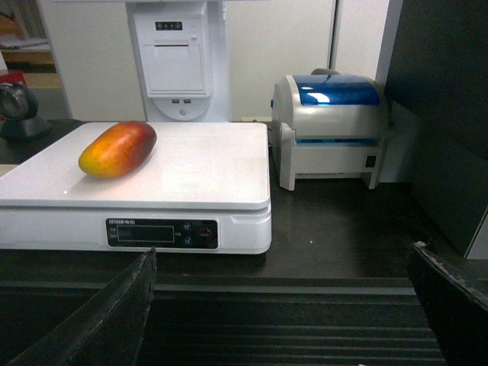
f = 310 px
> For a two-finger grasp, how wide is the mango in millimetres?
approximately 60 millimeters
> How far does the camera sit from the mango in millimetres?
approximately 372 millimeters
